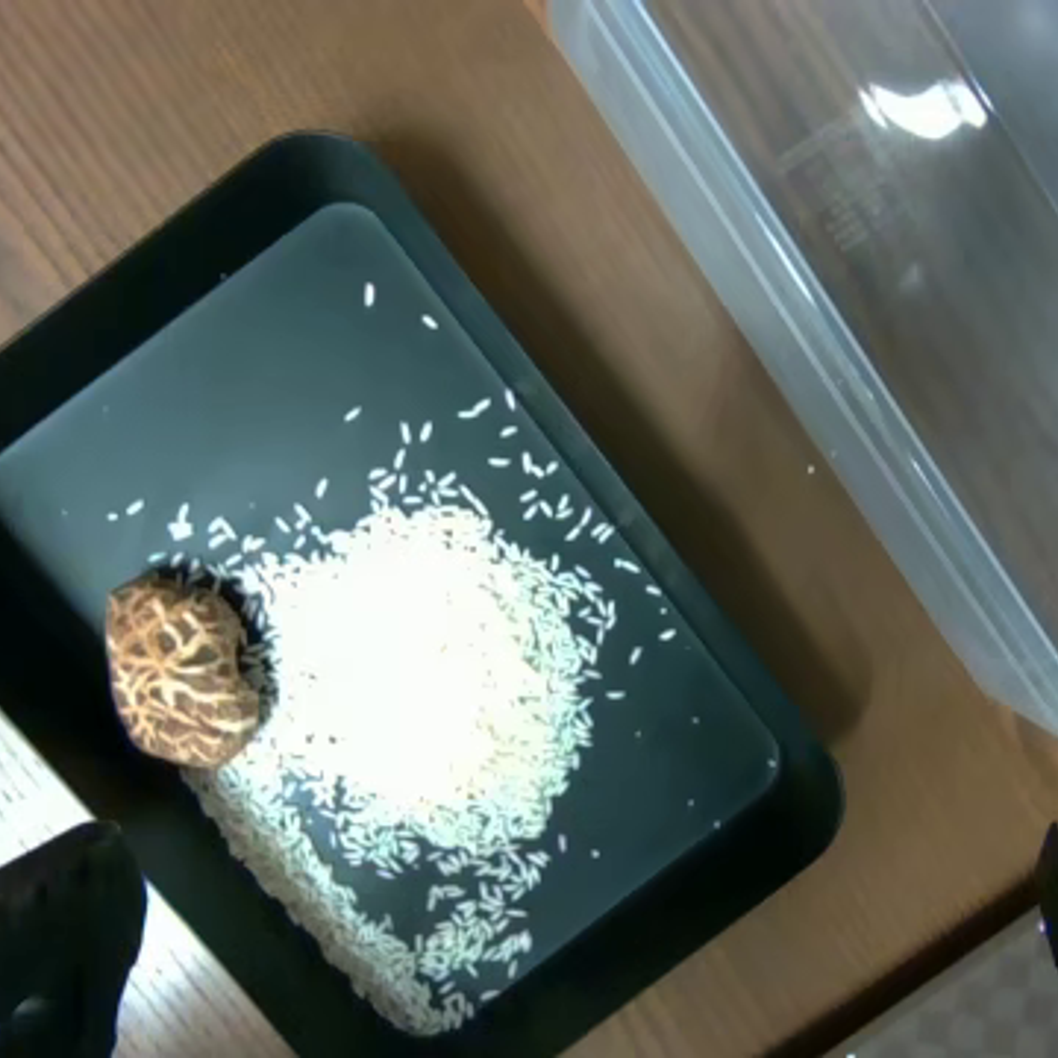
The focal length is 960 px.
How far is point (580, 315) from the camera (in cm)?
32.3
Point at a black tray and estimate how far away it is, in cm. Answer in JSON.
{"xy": [166, 401], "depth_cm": 31.2}
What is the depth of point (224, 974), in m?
0.33
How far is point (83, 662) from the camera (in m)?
0.32
